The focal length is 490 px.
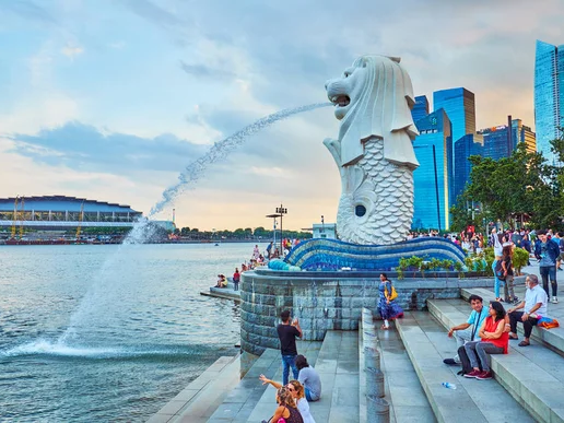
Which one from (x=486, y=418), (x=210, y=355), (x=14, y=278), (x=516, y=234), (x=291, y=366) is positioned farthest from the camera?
(x=14, y=278)

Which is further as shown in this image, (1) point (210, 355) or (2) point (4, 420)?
(1) point (210, 355)

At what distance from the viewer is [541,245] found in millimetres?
9734

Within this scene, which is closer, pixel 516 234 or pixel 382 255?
pixel 382 255

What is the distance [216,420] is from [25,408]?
18.4ft

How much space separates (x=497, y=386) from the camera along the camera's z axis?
20.1 ft

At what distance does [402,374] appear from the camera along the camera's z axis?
744 centimetres

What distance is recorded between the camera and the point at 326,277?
1290 centimetres

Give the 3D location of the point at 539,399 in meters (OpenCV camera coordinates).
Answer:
(2.64, 1.93, 4.99)

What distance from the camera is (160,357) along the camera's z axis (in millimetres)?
14963

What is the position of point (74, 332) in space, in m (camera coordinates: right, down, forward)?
(-8.15, 4.78, 19.24)

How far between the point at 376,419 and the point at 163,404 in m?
7.56

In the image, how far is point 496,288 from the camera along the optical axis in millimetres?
10432

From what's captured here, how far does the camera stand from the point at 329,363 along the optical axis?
29.9 feet

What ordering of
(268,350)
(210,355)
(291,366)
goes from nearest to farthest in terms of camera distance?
(291,366)
(268,350)
(210,355)

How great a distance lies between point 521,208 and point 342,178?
101ft

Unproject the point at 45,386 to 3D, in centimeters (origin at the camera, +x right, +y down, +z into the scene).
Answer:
(-594, 439, 1227)

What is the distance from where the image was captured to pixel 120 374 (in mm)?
13247

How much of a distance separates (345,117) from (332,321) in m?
7.70

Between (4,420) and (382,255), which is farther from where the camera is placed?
(382,255)

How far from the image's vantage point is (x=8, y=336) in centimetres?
1855

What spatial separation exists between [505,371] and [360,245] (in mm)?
8383

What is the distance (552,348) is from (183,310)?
20400mm
